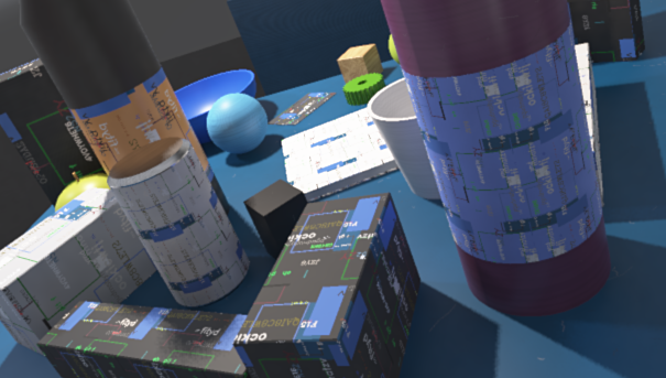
Estimate the camera's range to the gear located at (363, 88).
Options: 35cm | 142cm | 70cm
Answer: 70cm
what depth is the card located at (302, 108) at
Options: 77cm | 51cm
Answer: 77cm
How far from the box located at (155, 354) is the gear located at (363, 88)?
Options: 42cm | 88cm | 184cm
Answer: 42cm
In this image, is the point at (493, 33) over 10cm away from the camera?
Options: No | Yes
Answer: Yes
What margin of depth does the point at (383, 54) have over the box located at (155, 354)?
Options: 210cm | 142cm
Answer: 210cm
whether the point at (229, 250) is farther from the viewer than the point at (117, 362)
Options: Yes | No
Answer: Yes
please estimate depth for the block located at (276, 214)
Options: 212cm | 45cm | 98cm
Answer: 45cm
Between the card located at (302, 108) and the block located at (276, 214), what's the distance?
Options: 59cm | 34cm
Answer: 34cm
